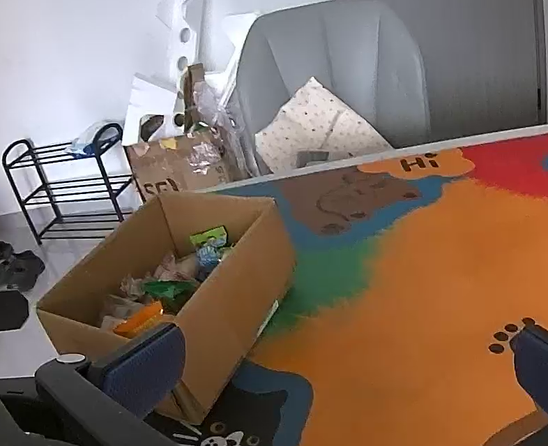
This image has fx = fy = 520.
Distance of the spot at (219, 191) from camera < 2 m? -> yes
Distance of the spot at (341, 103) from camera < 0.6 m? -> no
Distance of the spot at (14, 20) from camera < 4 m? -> yes
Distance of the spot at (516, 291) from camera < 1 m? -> yes
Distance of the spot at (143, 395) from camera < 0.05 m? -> no
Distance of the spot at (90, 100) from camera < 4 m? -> yes
